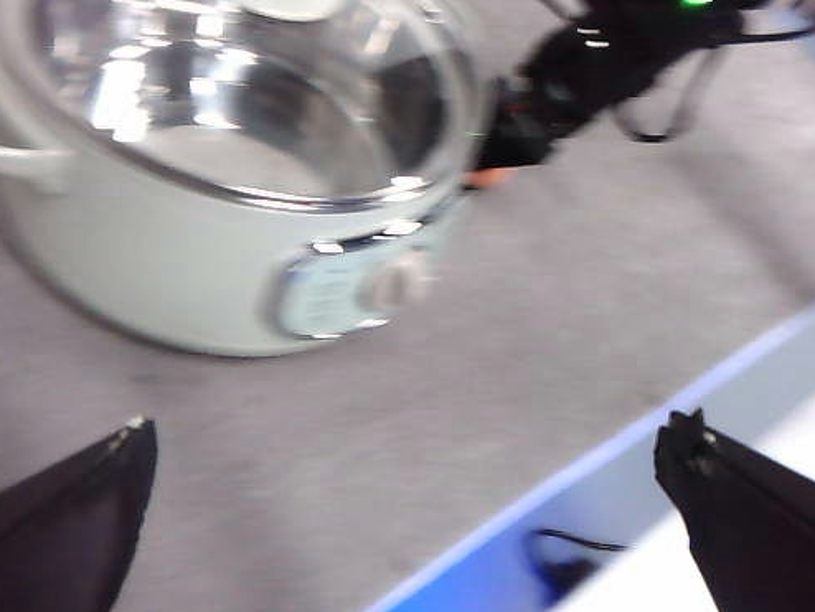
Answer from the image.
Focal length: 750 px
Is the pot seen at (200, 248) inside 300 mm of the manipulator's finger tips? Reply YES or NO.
YES
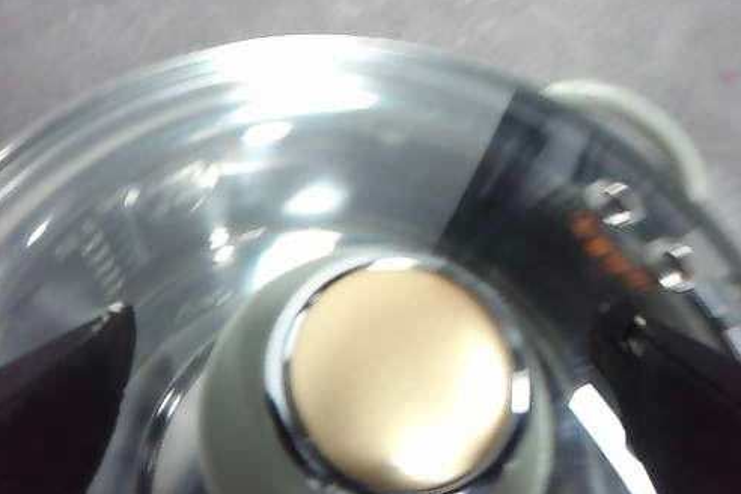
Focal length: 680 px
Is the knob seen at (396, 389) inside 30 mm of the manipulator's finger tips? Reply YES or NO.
YES
